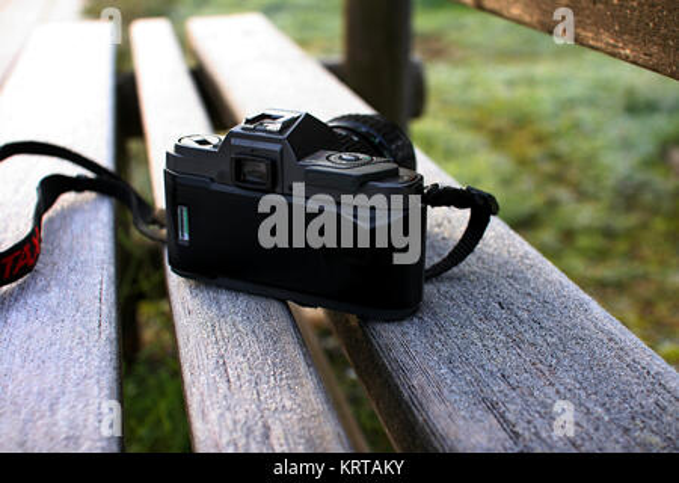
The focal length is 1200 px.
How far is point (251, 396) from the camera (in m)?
0.532
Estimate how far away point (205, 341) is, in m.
0.577
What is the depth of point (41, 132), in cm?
88.1
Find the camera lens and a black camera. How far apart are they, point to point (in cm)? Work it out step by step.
Camera lens: pixel (374, 138), depth: about 67.5 cm
Black camera: pixel (301, 213), depth: about 57.8 cm
Gap across the image: about 5.9 cm
Depth gap = 67.5 - 57.8 = 9.7 cm
Straight-line distance = sqrt(gap across the image^2 + depth gap^2) = sqrt(5.9^2 + 9.7^2) = 11.4 cm
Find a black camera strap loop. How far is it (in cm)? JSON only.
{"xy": [473, 227], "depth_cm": 62.9}
